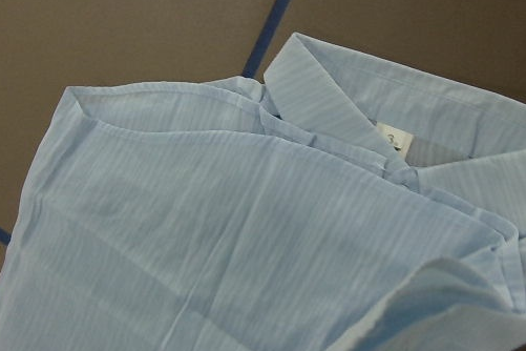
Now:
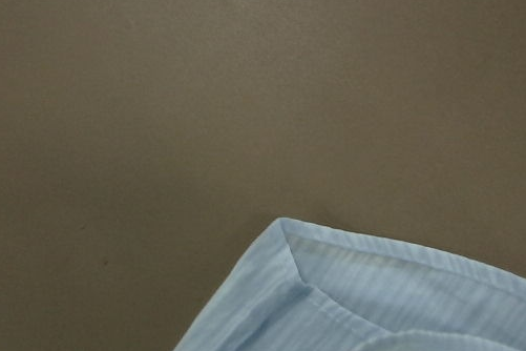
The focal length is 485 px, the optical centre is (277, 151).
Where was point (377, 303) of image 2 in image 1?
[128, 118]
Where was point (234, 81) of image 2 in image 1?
[42, 16]
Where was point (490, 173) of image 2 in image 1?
[173, 33]
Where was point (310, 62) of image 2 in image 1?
out of view
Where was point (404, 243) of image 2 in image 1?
[137, 83]
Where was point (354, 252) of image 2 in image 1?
[114, 95]
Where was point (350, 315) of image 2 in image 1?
[117, 129]
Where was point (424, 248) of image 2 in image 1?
[146, 83]
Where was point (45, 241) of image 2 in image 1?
out of view
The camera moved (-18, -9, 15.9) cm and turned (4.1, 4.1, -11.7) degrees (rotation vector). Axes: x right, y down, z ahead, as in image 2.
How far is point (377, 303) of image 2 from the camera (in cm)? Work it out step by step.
Same point in image 1: (128, 118)
Lens distortion: small
Without the rotation = (128, 118) rotated by (-4.1, -4.1, 11.7) degrees = (97, 118)
Shift in x = 97 - 377 = -280 px
Pixels from centre = 97 - 277 = -180 px
Depth = (focal length · move right - pixels from centre · move ahead) / shift = (485 · (-18) - (-180) · 15.9) / (-280) = (-8730 - (-2862)) / (-280) = -5868 / (-280) = 21.0 cm
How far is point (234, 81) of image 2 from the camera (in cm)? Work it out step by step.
Same point in image 1: (42, 16)
Lens distortion: small
Without the rotation = (42, 16) rotated by (-4.1, -4.1, 11.7) degrees = (33, 0)
Shift in x = 33 - 234 = -201 px
Pixels from centre = 33 - 277 = -244 px
Depth = (focal length · move right - pixels from centre · move ahead) / shift = (485 · (-18) - (-244) · 15.9) / (-201) = (-8730 - (-3879.6)) / (-201) = -4850.4 / (-201) = 24.1 cm
